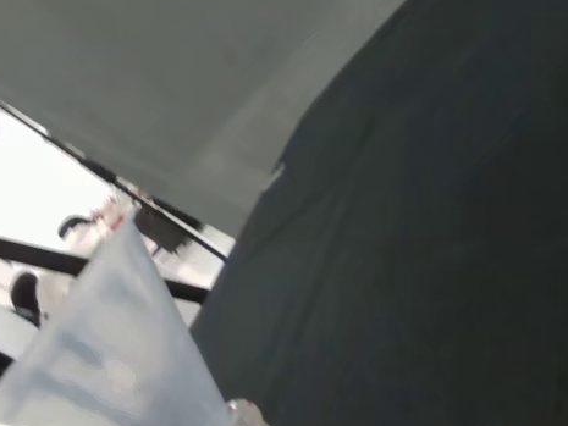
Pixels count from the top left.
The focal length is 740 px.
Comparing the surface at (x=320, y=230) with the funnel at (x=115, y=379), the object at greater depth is the surface at (x=320, y=230).
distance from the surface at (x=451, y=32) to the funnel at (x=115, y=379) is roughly 49.8 centimeters
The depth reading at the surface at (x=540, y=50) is 39.0 centimeters.
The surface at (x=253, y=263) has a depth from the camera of 64.2 centimeters.
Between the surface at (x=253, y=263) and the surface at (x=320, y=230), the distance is 12.8 centimeters.
